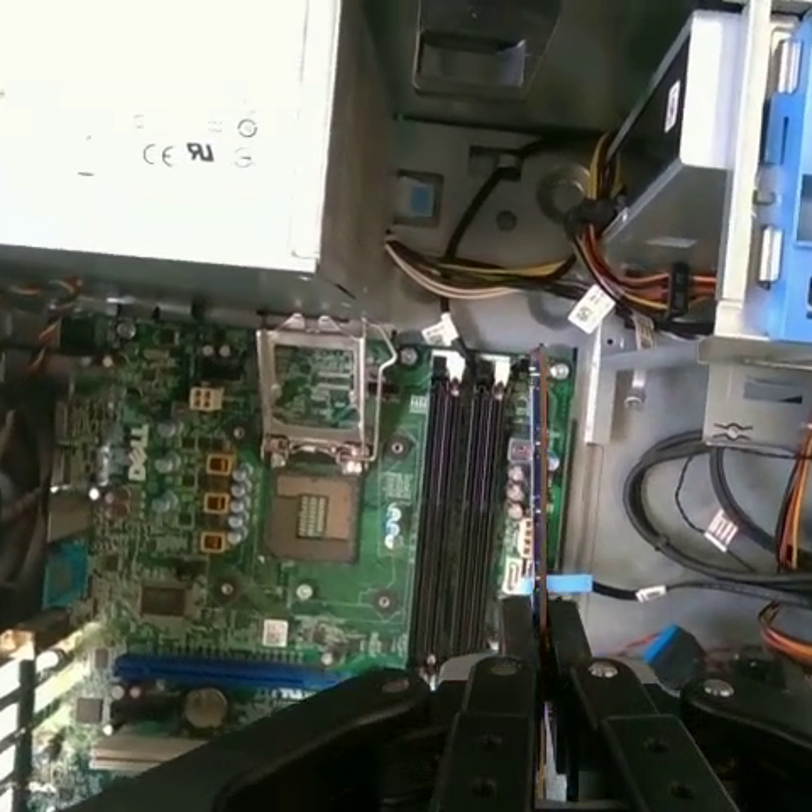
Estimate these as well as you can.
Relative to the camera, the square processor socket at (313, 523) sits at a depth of 31.7 cm.
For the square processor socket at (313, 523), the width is 4.1 cm.
